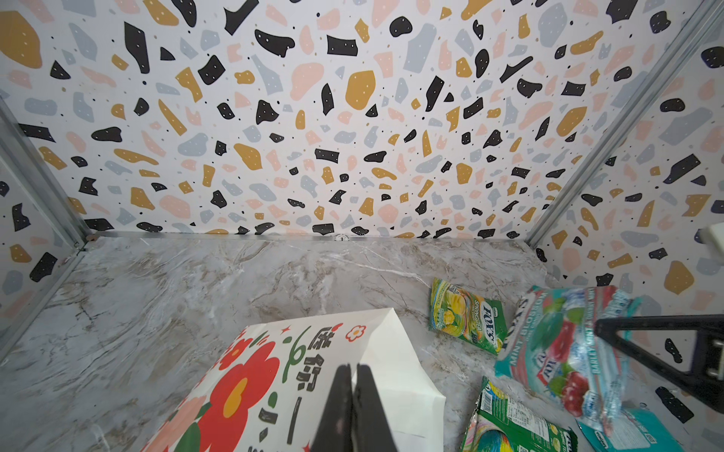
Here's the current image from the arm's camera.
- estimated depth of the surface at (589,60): 504 millimetres
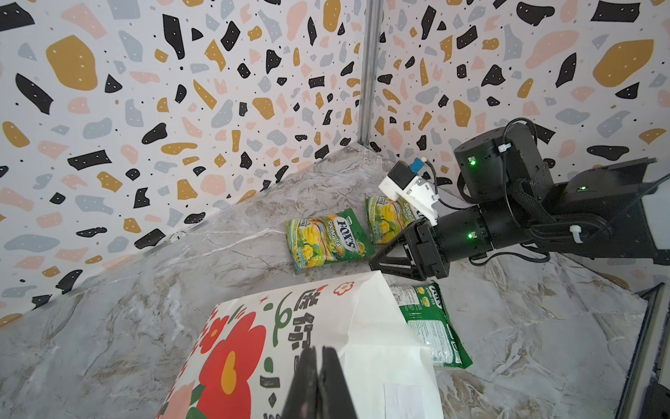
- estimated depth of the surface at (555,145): 545 millimetres
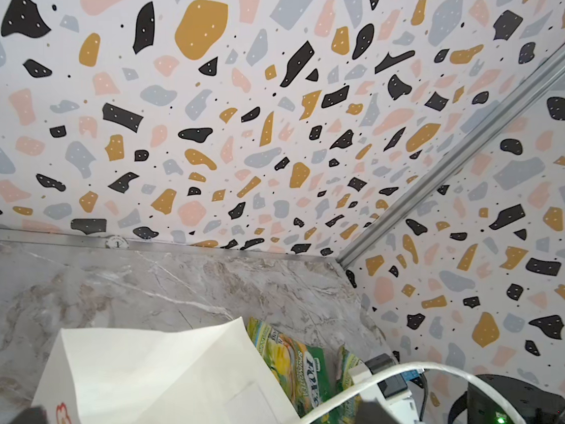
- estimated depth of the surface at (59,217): 460 millimetres
